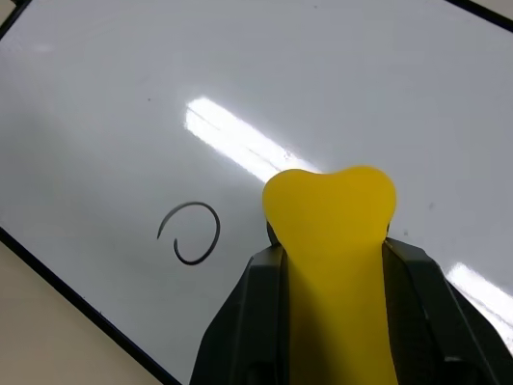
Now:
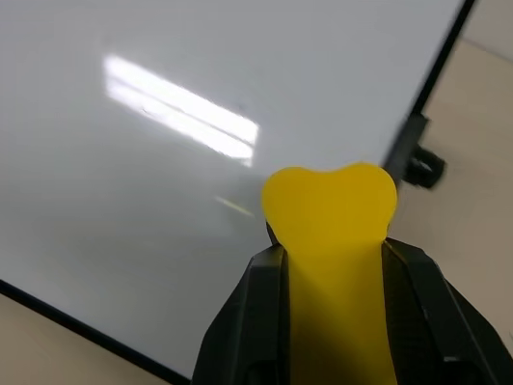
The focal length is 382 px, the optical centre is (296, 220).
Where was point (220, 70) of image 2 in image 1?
hidden
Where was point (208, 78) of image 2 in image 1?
hidden
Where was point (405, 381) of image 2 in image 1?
on the gripper
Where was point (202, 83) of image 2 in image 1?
hidden
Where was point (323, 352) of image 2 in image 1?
moved
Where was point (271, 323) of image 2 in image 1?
on the gripper
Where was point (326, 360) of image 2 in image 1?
moved
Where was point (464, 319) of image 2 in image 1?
on the gripper
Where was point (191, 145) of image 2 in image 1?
hidden
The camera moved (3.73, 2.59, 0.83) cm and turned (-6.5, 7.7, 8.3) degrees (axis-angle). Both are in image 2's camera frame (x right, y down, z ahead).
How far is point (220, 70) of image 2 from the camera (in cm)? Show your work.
Match in image 1: hidden, so can't triangulate
Depth by eye ~ 14.7 cm
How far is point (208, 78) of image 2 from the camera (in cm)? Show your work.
Match in image 1: hidden, so can't triangulate
Depth by eye ~ 14.7 cm
